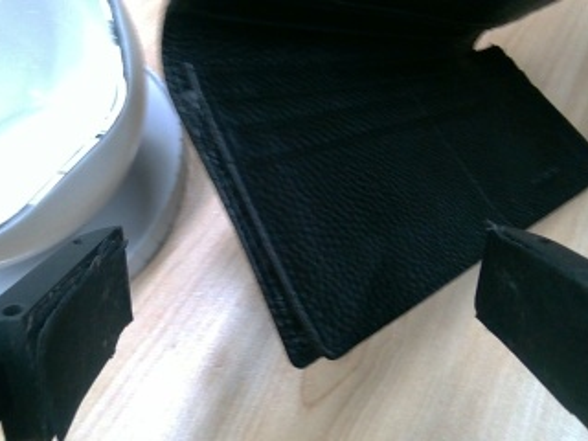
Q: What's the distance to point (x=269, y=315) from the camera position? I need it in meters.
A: ~0.173 meters.
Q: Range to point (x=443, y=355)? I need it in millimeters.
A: ~170 millimeters.
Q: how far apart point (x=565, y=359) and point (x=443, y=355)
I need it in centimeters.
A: ~10.0 centimeters.
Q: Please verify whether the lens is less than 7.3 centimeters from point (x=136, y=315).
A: No.
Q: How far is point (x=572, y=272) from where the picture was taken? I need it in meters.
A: ~0.075 meters.
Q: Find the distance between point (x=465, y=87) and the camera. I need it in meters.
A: ~0.202 meters.
